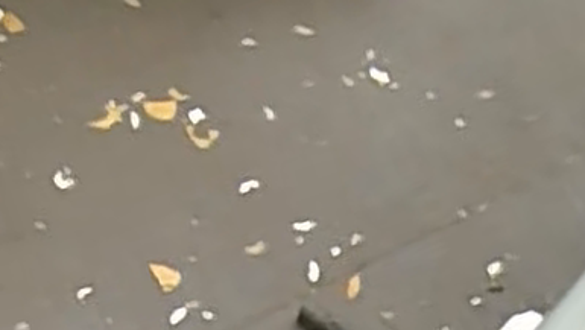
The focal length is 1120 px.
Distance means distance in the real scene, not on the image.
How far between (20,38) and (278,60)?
0.46 metres

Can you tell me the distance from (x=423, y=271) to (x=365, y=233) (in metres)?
0.11

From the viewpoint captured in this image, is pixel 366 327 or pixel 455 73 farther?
pixel 455 73

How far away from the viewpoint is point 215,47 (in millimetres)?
2017

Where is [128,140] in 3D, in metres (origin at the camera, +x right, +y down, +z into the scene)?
(-0.262, -0.039, 1.786)

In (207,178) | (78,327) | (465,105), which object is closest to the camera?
(78,327)

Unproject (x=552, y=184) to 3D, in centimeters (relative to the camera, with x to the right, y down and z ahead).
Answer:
(43.3, 3.3, 188.3)

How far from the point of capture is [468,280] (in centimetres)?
170.3

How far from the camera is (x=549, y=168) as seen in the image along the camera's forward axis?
6.266 ft

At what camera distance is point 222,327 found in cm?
162.4

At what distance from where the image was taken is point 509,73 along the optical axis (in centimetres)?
206.0

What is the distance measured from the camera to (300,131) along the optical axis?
1852 millimetres

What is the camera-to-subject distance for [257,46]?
200.5 centimetres

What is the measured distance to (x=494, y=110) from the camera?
6.491 ft

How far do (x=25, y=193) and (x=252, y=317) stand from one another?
40.3cm

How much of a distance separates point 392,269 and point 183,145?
0.39 meters

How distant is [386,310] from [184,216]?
1.131 feet

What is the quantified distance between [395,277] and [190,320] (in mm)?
319

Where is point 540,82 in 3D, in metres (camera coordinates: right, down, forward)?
(0.451, -0.150, 2.059)

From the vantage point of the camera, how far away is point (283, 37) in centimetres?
200.7

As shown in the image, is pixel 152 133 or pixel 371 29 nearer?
pixel 152 133

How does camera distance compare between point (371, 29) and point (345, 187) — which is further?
point (371, 29)

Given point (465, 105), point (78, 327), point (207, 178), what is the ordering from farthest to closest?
point (465, 105), point (207, 178), point (78, 327)
